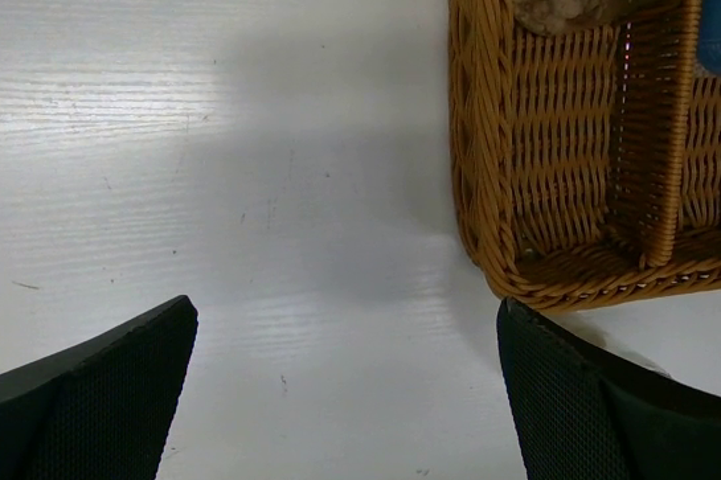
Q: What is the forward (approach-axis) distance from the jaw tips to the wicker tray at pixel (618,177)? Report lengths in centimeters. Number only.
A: 14.3
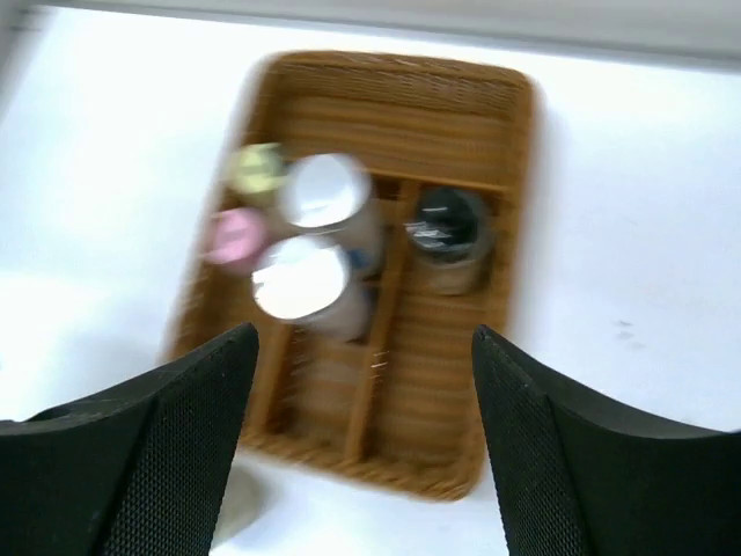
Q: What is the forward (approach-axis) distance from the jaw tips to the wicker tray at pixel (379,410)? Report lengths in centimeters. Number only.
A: 9.4
